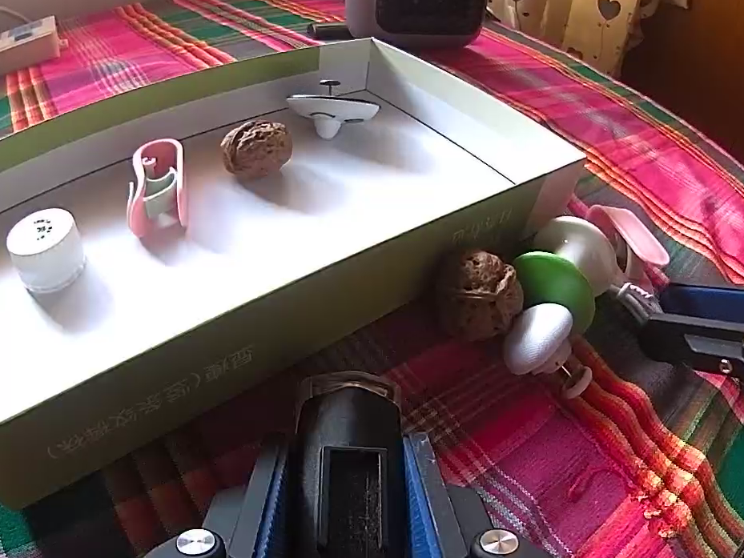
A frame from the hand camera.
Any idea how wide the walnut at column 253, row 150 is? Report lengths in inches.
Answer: About 1.1 in.
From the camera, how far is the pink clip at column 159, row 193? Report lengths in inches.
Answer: About 6.8 in.
